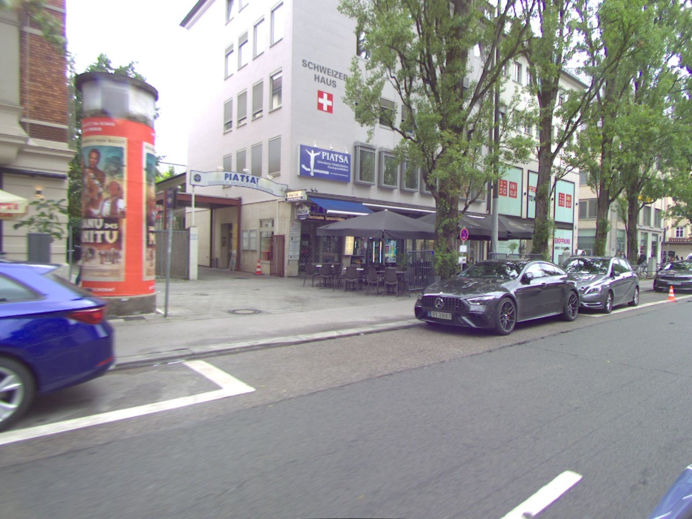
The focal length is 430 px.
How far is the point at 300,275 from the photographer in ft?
65.7

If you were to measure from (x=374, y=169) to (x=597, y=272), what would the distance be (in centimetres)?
1277

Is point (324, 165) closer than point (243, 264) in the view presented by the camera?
Yes

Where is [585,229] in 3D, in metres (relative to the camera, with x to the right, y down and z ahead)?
(26.31, -3.23, 46.54)

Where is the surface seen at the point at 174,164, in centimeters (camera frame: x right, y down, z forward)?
(-3007, -1600, 7563)

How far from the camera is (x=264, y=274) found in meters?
20.6

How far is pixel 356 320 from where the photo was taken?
30.6 feet

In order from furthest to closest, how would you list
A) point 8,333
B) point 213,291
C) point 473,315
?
point 213,291 > point 473,315 > point 8,333

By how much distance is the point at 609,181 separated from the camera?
19877 mm

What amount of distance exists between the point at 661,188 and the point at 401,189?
14.9 metres

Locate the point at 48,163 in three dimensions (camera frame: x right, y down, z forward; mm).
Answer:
(-9500, -2944, 13910)

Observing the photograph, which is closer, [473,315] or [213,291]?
[473,315]

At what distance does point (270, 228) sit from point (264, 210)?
998 mm

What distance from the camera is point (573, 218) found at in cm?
3774

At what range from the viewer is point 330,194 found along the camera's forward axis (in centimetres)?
1903

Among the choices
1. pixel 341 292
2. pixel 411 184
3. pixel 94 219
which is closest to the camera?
pixel 94 219

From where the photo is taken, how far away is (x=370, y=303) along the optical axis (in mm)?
11631

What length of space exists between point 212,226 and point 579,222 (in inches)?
1557

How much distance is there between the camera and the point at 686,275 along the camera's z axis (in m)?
18.3

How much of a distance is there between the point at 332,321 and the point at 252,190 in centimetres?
1488

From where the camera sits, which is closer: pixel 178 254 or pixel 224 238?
pixel 178 254

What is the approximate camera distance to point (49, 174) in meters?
13.7

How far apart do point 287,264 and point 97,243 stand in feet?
36.7
